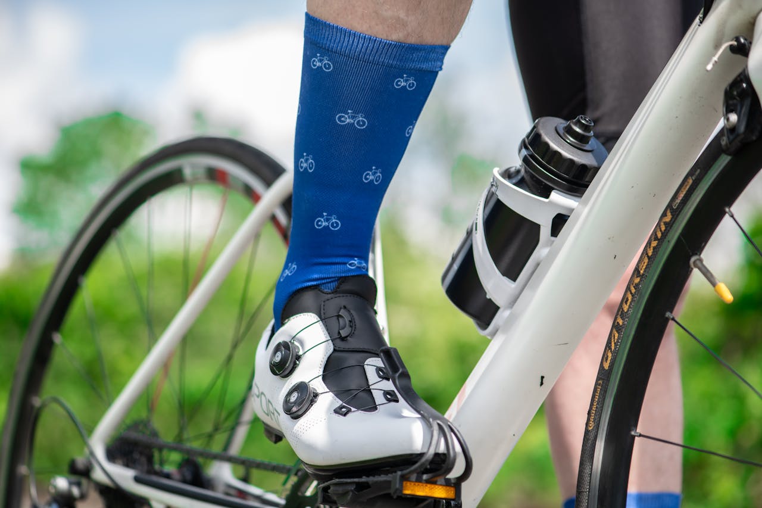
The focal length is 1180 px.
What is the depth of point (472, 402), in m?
0.852
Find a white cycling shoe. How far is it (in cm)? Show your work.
Location: (348, 392)
Endpoints: (283, 312), (461, 479)
Size in pixels = √((461 − 283)² + (479 − 312)²) = 244 px
True size ≈ 17.6 cm
Depth = focal length × true size ÷ size in pixels = 1180 × 17.6 ÷ 244 = 85.1 cm
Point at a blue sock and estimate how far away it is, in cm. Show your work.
Location: (348, 146)
Endpoints: (277, 325), (378, 39)
Size in pixels = √((378 − 277)² + (325 − 39)²) = 303 px
True size ≈ 22.5 cm
Depth = focal length × true size ÷ size in pixels = 1180 × 22.5 ÷ 303 = 87.6 cm
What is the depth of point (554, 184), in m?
0.868
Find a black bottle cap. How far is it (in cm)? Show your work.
Location: (562, 155)
Endpoints: (521, 162), (604, 148)
Size in pixels = √((604 − 521)² + (162 − 148)²) = 84 px
True size ≈ 6.2 cm
Depth = focal length × true size ÷ size in pixels = 1180 × 6.2 ÷ 84 = 87.1 cm
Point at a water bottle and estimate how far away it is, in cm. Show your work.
Location: (521, 219)
Endpoints: (465, 312), (582, 115)
Size in pixels = √((582 − 465)² + (312 − 115)²) = 229 px
True size ≈ 17.0 cm
Depth = focal length × true size ÷ size in pixels = 1180 × 17.0 ÷ 229 = 87.6 cm
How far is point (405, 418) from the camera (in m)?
0.812
